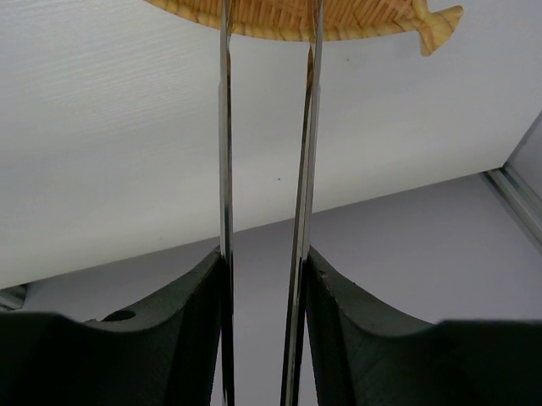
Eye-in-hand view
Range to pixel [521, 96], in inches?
14 inches

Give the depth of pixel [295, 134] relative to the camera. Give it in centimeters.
32 centimeters

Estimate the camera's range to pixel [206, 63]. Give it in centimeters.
24 centimeters

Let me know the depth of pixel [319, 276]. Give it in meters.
0.11 meters

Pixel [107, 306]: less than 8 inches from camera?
No

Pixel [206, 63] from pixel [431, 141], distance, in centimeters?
27 centimeters

